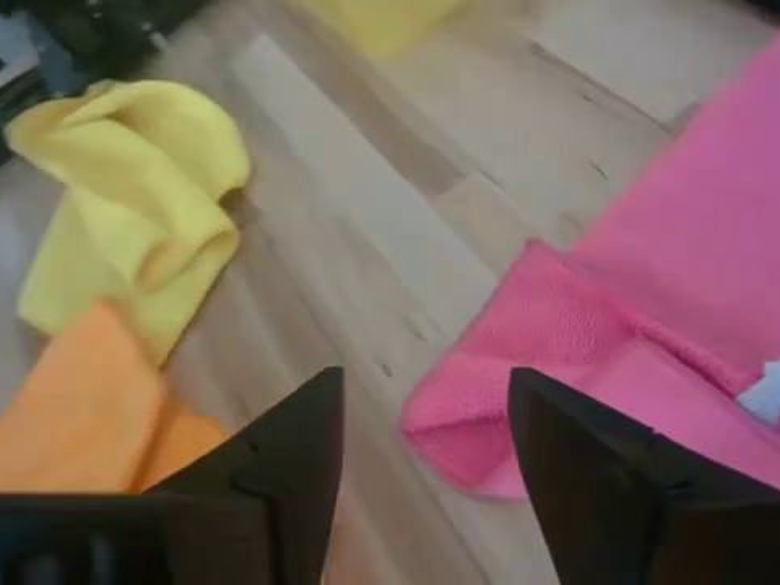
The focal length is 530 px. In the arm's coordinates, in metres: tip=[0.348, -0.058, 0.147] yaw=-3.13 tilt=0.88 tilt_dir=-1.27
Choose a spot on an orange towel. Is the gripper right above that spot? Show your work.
Orange towel: at (95, 433)
Going straight down, the gripper lands at: (515, 486)
Gap right in the image: about -0.259 m
Gap up in the image: about 0.042 m
Image right, in the arm's axes = (cos(yaw), sin(yaw)) = (cos(-3.13), sin(-3.13)) = (-1.000, -0.012)
Image up, in the arm's axes = (-sin(yaw), cos(yaw)) = (0.012, -1.000)
Move = gap right * image right + gap up * image up = -0.259 * (-1.000, -0.012) + 0.042 * (0.012, -1.000) = (0.260, -0.039) m
Goal = tip + move = (0.348, -0.058) + (0.260, -0.039) = (0.608, -0.097) m
Distance to move = sqrt(0.260^2 + (-0.039)^2) = 0.263 m
Lined up (within 0.02 m)? 0.263 >= 0.02, so no
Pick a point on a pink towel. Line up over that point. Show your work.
Pink towel: at (727, 273)
Going straight down, the gripper lands at: (515, 486)
Gap right in the image: about 0.113 m
Gap up in the image: about 0.094 m
Image right, in the arm's axes = (cos(yaw), sin(yaw)) = (cos(-3.13), sin(-3.13)) = (-1.000, -0.012)
Image up, in the arm's axes = (-sin(yaw), cos(yaw)) = (0.012, -1.000)
Move = gap right * image right + gap up * image up = 0.113 * (-1.000, -0.012) + 0.094 * (0.012, -1.000) = (-0.112, -0.095) m
Goal = tip + move = (0.348, -0.058) + (-0.112, -0.095) = (0.236, -0.153) m
Distance to move = sqrt((-0.112)^2 + (-0.095)^2) = 0.147 m
Lined up before moving (within 0.02 m)? 0.147 >= 0.02, so no
